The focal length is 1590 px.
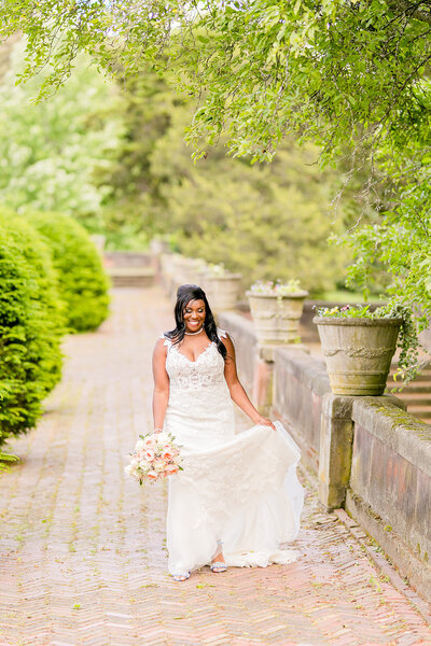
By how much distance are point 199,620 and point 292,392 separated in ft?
28.7

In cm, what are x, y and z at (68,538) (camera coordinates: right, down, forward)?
(-107, 158, 1159)

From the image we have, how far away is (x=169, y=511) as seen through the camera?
10.1 metres

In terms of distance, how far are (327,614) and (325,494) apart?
387 centimetres

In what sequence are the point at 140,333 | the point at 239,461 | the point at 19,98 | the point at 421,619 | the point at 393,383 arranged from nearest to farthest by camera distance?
the point at 421,619 → the point at 239,461 → the point at 393,383 → the point at 140,333 → the point at 19,98

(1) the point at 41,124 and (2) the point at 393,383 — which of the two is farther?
(1) the point at 41,124

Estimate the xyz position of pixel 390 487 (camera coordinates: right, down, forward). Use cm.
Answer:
(115, 108, 1039)

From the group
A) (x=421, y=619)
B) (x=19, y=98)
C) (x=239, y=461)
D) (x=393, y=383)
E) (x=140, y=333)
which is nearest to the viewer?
(x=421, y=619)

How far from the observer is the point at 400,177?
13748mm

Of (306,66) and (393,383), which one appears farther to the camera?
(393,383)

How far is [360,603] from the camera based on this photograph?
29.9 feet

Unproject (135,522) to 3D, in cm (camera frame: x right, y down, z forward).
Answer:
(-63, 156, 1240)

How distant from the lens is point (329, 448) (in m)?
12.5

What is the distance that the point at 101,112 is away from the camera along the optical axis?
58.5 meters

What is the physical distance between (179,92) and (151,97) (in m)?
46.5

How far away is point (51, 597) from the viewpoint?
932 centimetres

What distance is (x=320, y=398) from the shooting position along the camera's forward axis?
47.0 feet

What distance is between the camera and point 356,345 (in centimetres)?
1214

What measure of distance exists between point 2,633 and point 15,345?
7.39 metres

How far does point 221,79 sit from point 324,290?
32412 millimetres

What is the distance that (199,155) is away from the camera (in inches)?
430

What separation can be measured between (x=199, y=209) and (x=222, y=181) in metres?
2.61

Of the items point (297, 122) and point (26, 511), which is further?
point (26, 511)
